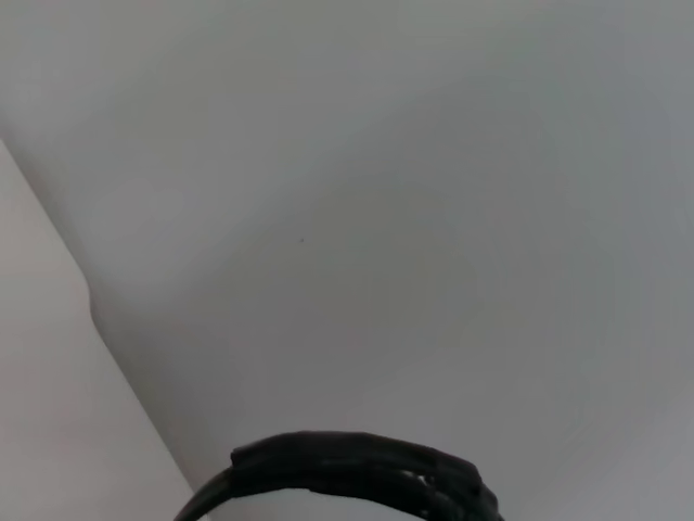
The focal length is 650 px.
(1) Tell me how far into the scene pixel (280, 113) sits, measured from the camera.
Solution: 19.7 inches
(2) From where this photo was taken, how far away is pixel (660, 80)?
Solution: 16.9 inches
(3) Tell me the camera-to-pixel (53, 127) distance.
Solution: 21.8 inches
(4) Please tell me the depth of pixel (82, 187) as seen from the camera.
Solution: 21.1 inches
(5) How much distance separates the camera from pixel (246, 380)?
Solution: 18.4 inches
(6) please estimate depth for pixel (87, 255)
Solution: 20.5 inches
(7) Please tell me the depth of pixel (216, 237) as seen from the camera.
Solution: 19.5 inches
